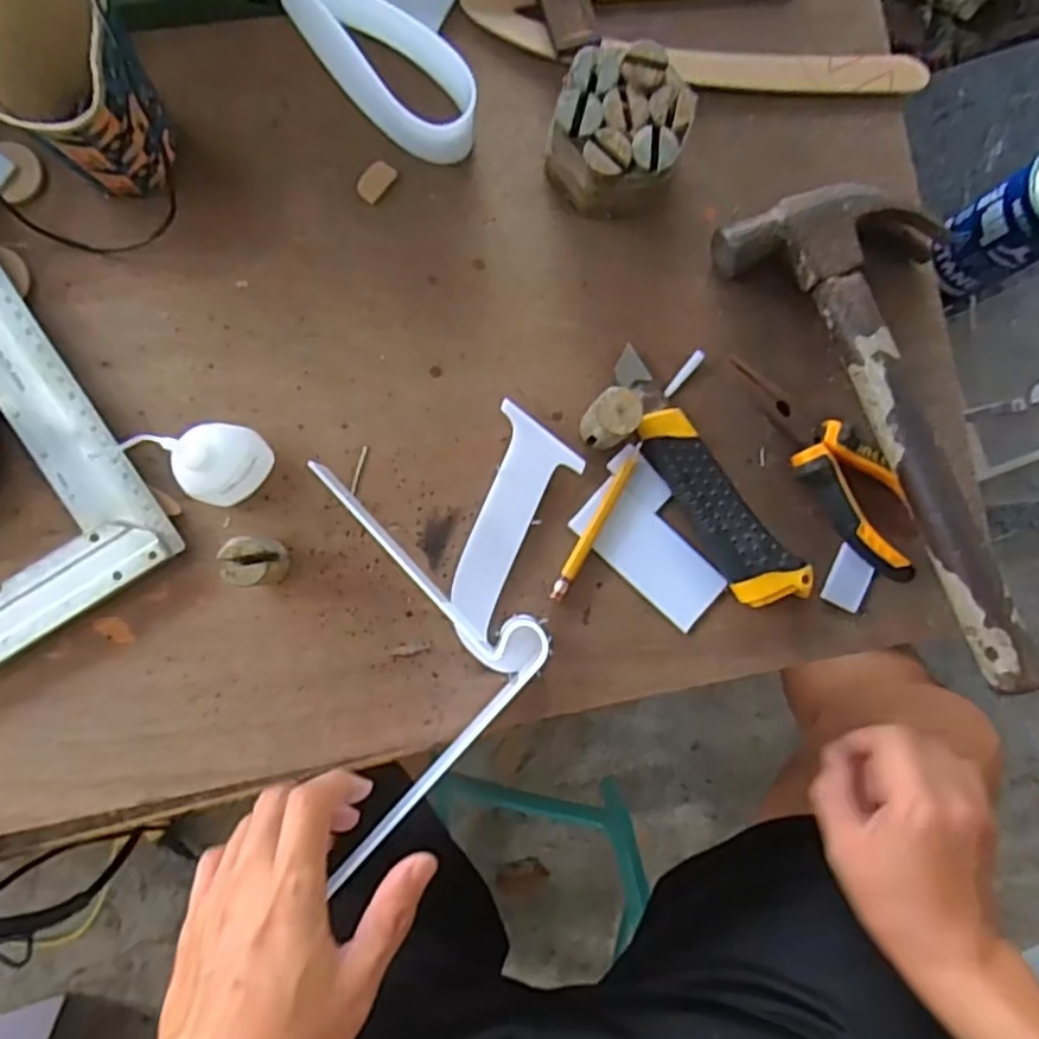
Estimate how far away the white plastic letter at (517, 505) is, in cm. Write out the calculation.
Opposite edges: (540, 424), (479, 640)
Actual size across the view ≈ 12.6 cm
Size in the image = √((540 − 479)² + (640 − 424)²) = 224 px
Focal length ≈ 740 px
Depth = focal length × actual size ÷ size in the image = 740 × 12.6 ÷ 224 = 41.6 cm
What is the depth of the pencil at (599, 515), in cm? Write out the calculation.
Opposite edges: (640, 442), (554, 600)
Actual size across the view ≈ 10.3 cm
Size in the image = √((640 − 554)² + (600 − 442)²) = 180 px
Depth = focal length × actual size ÷ size in the image = 740 × 10.3 ÷ 180 = 42.3 cm
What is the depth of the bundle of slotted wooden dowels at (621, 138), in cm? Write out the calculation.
Opposite edges: (614, 41), (614, 215)
Actual size across the view ≈ 9.7 cm
Size in the image = 215 − 41 = 174 px
Depth = focal length × actual size ÷ size in the image = 740 × 9.7 ÷ 174 = 41.3 cm
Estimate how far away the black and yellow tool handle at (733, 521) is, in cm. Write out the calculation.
Opposite edges: (648, 412), (802, 598)
Actual size across the view ≈ 13.8 cm
Size in the image = √((802 − 648)² + (598 − 412)²) = 241 px
Depth = focal length × actual size ÷ size in the image = 740 × 13.8 ÷ 241 = 42.4 cm
